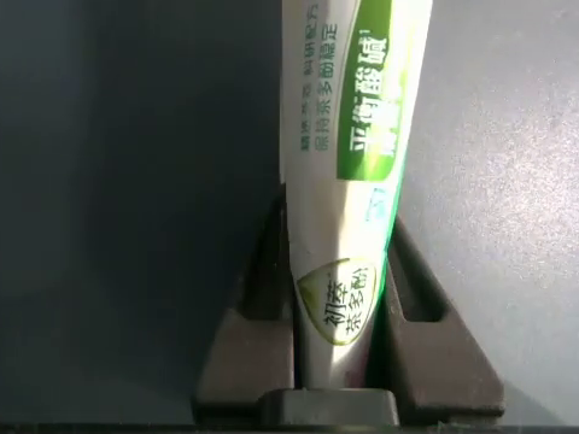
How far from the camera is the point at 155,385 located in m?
0.138

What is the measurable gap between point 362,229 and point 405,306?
2.3 centimetres

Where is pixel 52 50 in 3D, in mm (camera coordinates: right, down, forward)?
(-79, -56, 132)

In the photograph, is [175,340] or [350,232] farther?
[175,340]

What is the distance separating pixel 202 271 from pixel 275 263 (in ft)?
0.188

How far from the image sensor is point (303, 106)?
2.65 inches

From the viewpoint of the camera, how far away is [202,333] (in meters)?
0.138

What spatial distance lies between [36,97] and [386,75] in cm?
12.4

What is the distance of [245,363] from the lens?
0.068m

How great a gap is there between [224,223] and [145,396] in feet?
0.220

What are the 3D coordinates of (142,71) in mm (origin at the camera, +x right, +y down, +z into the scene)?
(-49, -48, 132)

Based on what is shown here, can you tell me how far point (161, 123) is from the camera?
0.133 metres

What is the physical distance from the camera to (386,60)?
0.203 ft

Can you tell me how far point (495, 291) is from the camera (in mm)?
118

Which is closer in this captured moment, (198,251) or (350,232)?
(350,232)

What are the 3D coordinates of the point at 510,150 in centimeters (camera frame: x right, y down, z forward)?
(6.6, -2.0, 11.7)

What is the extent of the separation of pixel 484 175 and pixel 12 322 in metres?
0.165

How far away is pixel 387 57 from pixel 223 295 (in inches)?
3.88

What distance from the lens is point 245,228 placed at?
13.5 centimetres

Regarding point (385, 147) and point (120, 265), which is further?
point (120, 265)

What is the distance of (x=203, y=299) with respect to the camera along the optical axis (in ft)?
0.449
